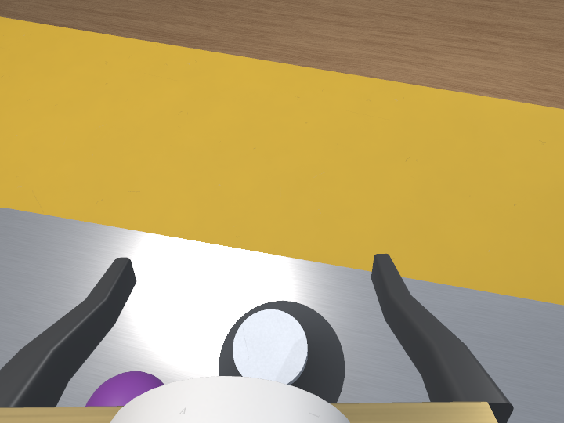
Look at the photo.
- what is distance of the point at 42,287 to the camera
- ~14.9 inches.
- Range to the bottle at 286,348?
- ~5.8 inches.
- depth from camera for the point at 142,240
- ~15.6 inches.
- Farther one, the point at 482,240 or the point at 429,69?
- The point at 429,69.
